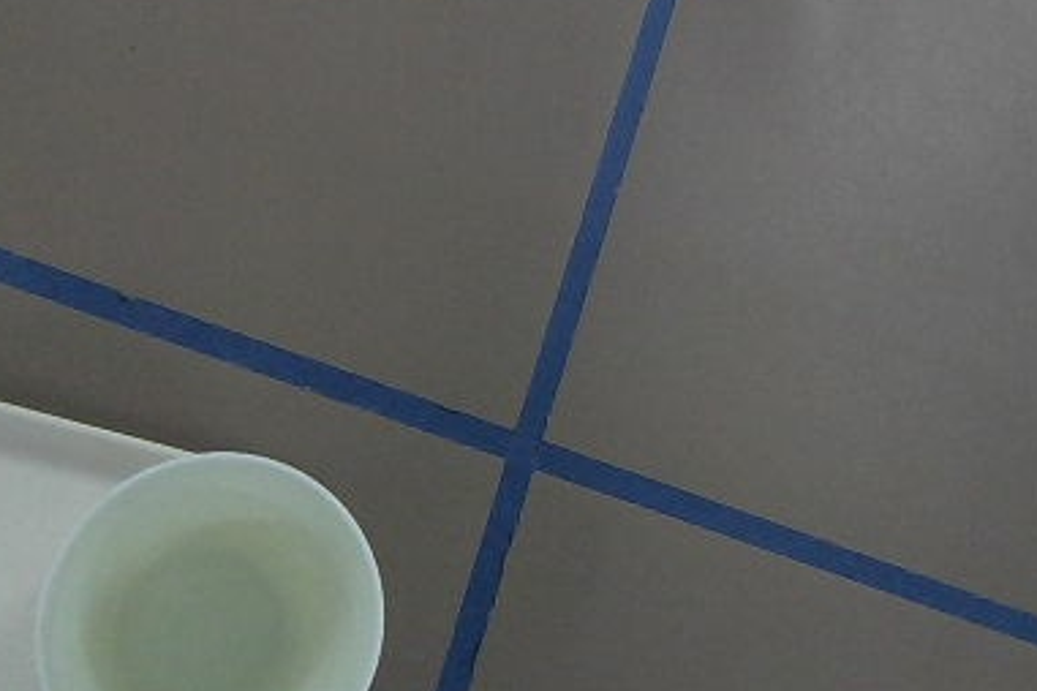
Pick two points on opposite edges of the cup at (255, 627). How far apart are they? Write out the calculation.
True span ≈ 7.5 cm
Opposite edges: (39, 627), (382, 627)
Span in the image = 382 − 39 = 343 px
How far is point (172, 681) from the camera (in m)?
0.35
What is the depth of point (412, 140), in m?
0.43
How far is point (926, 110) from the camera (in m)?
0.51
